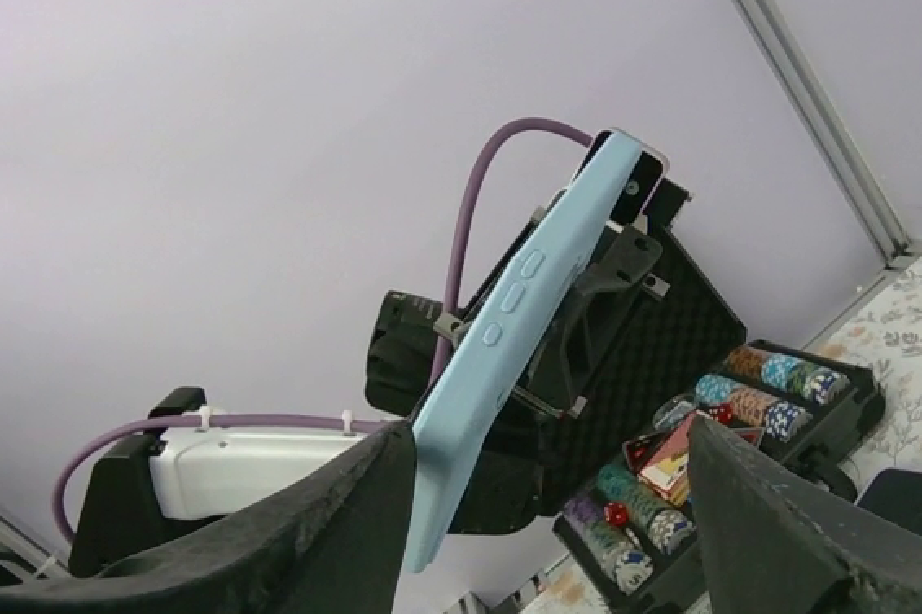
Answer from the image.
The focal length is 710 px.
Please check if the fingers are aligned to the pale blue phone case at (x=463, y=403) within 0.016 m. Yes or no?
no
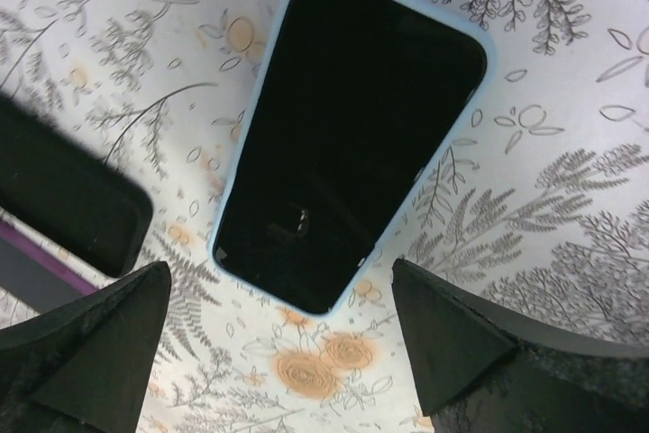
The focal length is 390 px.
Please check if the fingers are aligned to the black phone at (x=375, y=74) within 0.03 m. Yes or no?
no
